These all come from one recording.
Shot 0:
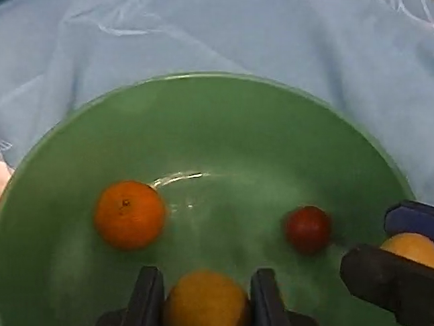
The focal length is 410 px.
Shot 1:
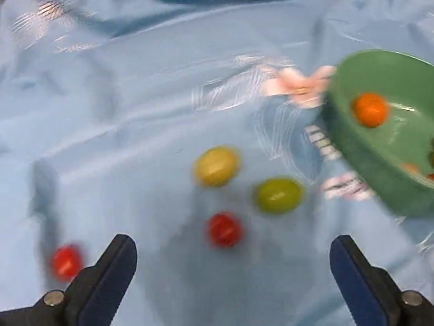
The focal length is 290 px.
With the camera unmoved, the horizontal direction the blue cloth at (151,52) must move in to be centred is right.
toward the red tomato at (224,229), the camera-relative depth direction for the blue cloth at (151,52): closer
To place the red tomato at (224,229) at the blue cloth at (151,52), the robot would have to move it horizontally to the left in the image.
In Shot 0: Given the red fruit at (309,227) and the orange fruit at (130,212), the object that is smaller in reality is the red fruit.
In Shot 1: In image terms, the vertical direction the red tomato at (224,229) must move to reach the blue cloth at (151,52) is up.
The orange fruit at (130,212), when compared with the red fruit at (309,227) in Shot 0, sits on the left.
